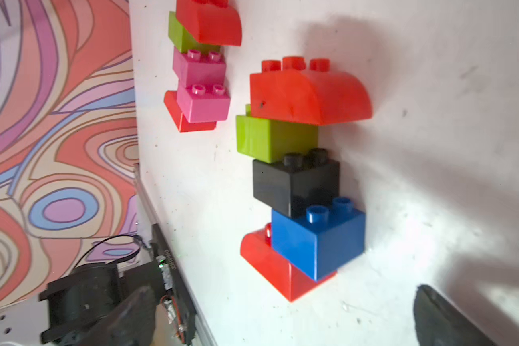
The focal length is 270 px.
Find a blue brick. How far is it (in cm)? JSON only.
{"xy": [318, 240], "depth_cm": 11.2}
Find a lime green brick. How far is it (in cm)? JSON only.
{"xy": [268, 139], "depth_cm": 13.0}
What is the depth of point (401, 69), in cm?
10.4
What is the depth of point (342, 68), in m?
0.127
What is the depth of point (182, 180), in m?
0.351
